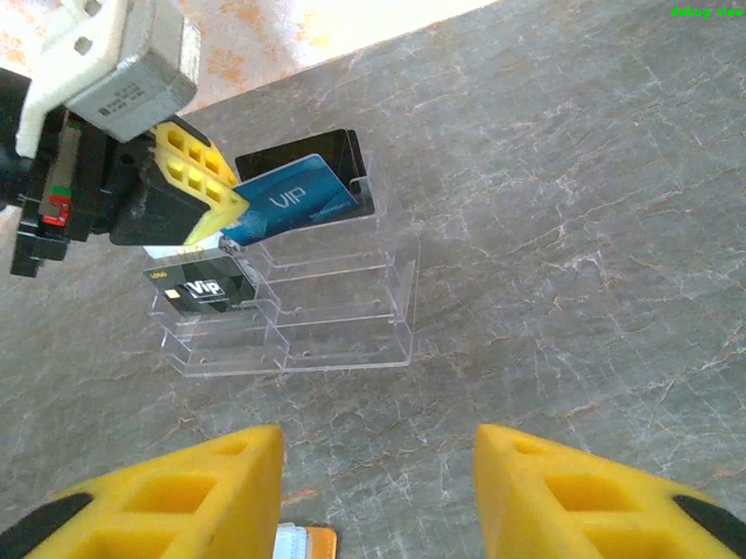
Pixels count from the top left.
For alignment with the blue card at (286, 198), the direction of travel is left.
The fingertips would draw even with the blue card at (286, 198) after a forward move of 191 mm.
